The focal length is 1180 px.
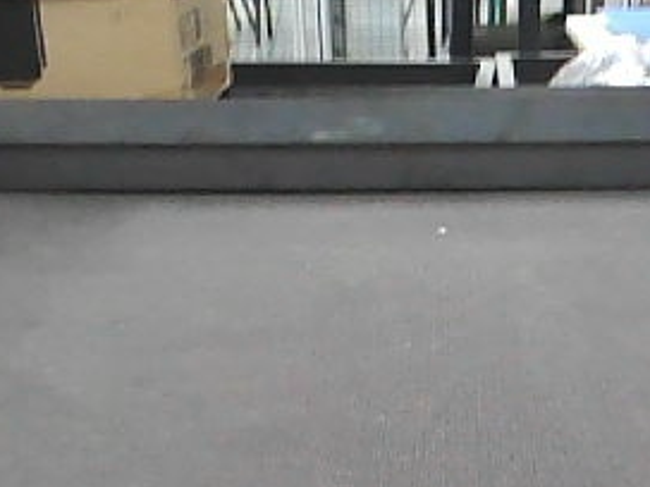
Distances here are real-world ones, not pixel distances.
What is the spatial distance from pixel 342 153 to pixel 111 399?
0.390 metres

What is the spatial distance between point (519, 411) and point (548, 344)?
0.270 feet

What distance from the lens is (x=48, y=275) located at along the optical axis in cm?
76.1

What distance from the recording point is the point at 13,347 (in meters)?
0.643

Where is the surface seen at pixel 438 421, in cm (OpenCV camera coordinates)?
(5.2, 8.2, 53.5)

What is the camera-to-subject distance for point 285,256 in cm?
77.9

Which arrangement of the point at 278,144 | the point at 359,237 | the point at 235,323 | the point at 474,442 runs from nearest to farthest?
the point at 474,442 < the point at 235,323 < the point at 359,237 < the point at 278,144

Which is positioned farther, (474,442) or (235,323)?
(235,323)

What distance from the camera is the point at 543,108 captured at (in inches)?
35.01

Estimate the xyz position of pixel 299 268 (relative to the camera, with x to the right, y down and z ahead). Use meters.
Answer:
(-0.016, 0.016, 0.756)

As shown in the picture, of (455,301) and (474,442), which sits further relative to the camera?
(455,301)

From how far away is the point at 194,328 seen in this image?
65.8 cm

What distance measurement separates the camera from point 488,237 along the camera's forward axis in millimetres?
798

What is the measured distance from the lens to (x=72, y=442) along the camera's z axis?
0.533 meters

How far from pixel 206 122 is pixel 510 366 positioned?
41.2cm

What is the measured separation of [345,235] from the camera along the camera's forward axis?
0.820 meters

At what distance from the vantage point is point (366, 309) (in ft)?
2.228

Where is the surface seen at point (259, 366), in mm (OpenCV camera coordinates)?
(-33, 63, 604)

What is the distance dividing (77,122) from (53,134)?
22 mm

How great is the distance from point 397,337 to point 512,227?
0.217 metres

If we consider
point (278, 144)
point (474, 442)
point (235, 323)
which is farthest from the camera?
point (278, 144)

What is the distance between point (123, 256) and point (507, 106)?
1.031 ft
